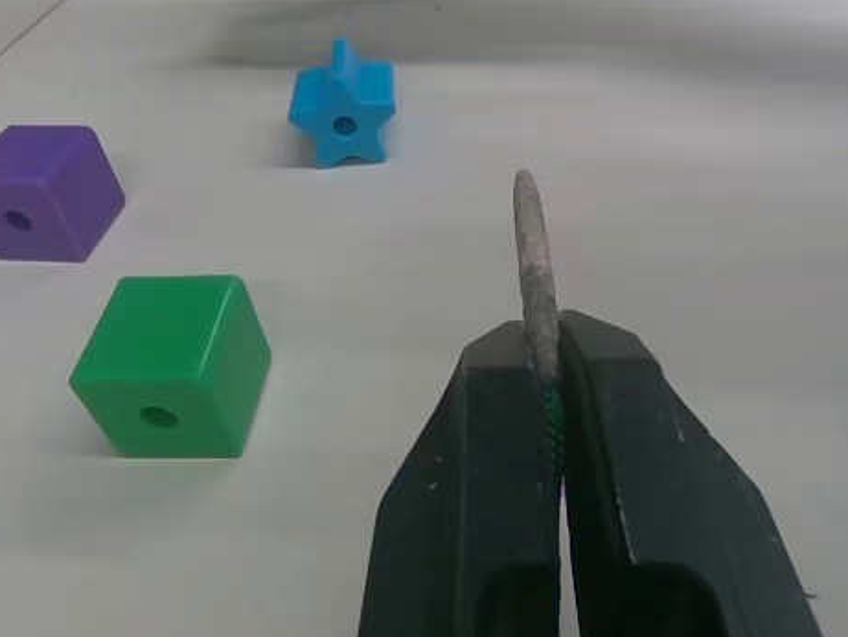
Input: How wide does the hand have to open to take the lime green block at x=173, y=367?
A. 41 mm B. 63 mm
Output: A.
Input: Estimate the camera's range to the lime green block at x=173, y=367.
A. 145 mm B. 41 mm C. 77 mm D. 273 mm
Output: A.
